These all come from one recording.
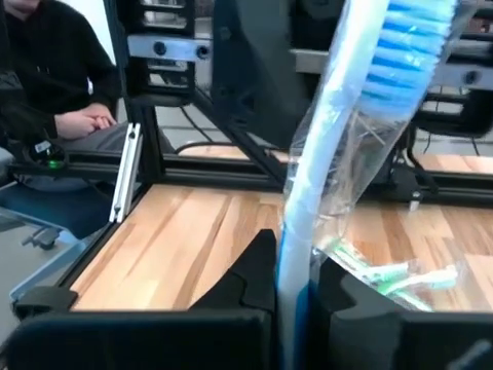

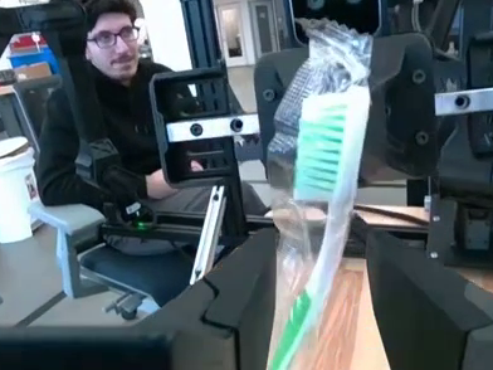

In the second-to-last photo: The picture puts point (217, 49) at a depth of 0.137 meters.
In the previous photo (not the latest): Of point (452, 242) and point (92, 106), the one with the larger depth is point (92, 106).
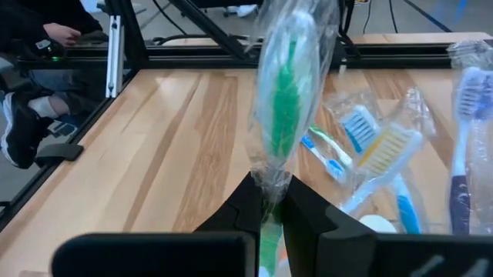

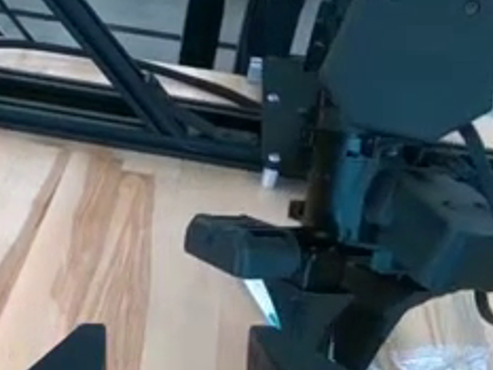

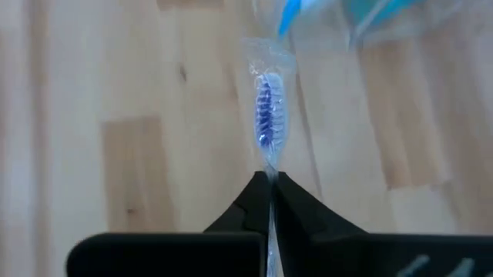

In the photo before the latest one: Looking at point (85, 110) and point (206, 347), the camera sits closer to point (206, 347).
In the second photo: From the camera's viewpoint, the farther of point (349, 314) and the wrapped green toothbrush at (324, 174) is point (349, 314).
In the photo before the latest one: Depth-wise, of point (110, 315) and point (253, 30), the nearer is point (110, 315).
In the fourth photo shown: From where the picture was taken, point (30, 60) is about 0.657 meters away.
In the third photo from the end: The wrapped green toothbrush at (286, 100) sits 0.077 meters from the camera.
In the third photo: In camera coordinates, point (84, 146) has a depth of 0.359 meters.
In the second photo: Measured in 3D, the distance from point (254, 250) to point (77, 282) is 1.403 meters.
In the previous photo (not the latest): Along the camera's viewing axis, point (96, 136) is 0.574 meters out.
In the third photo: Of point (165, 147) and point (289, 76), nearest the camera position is point (289, 76).
